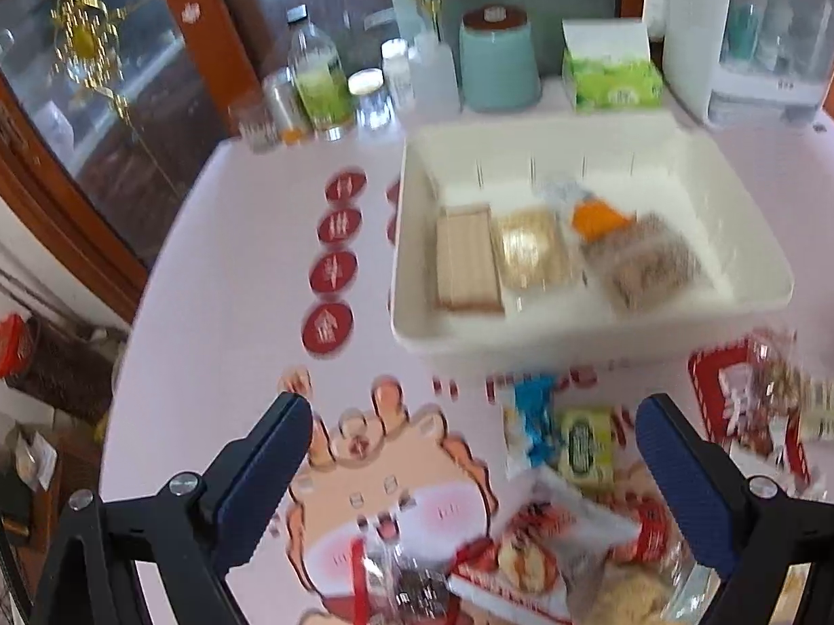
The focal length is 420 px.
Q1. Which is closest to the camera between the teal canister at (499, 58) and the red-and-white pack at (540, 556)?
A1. the red-and-white pack

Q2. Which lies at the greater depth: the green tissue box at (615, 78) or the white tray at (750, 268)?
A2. the green tissue box

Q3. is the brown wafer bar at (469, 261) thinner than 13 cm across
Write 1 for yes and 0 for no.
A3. 1

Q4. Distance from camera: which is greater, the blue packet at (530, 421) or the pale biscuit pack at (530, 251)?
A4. the pale biscuit pack

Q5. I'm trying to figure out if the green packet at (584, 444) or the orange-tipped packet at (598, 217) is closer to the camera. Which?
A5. the green packet

